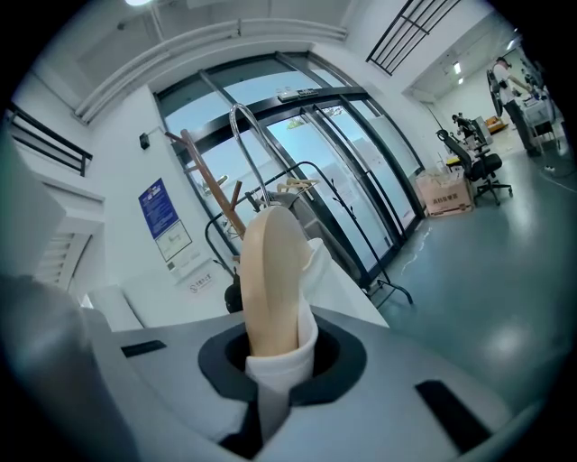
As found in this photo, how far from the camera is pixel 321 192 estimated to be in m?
1.47

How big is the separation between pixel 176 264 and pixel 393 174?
9.537 ft

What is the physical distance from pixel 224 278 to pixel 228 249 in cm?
31.7

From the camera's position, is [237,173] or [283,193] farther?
[237,173]

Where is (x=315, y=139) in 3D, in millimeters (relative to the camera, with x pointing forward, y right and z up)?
(1523, 352, 1211)

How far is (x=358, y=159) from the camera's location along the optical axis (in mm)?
1577

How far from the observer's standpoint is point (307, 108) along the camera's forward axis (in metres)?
1.50

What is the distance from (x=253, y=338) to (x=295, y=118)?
215.0cm

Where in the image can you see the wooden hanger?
[270,280]

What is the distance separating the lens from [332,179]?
1.51 metres

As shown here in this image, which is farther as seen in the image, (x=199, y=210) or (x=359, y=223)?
(x=359, y=223)

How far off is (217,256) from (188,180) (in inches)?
34.86

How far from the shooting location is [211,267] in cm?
93.0

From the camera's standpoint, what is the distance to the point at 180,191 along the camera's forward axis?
2.956ft

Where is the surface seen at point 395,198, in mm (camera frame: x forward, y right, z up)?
(1686, 1584, 520)

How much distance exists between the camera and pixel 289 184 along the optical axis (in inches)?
39.85

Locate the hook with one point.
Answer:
(241, 145)

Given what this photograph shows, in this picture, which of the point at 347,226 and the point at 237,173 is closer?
the point at 237,173

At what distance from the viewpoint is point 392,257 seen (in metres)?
1.58
